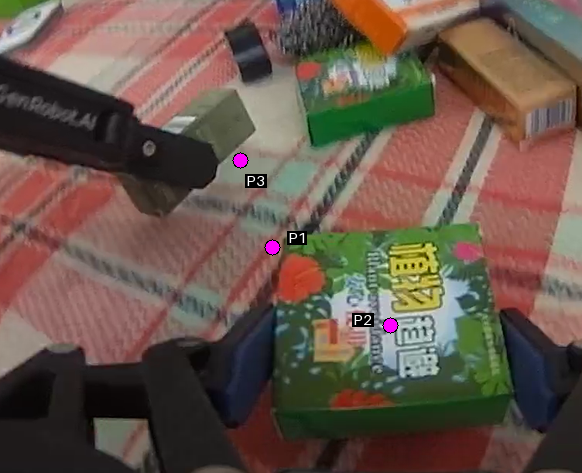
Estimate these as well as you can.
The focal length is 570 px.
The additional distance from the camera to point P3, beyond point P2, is 14.5 cm.
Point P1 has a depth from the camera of 22.8 cm.
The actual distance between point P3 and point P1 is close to 6.6 cm.
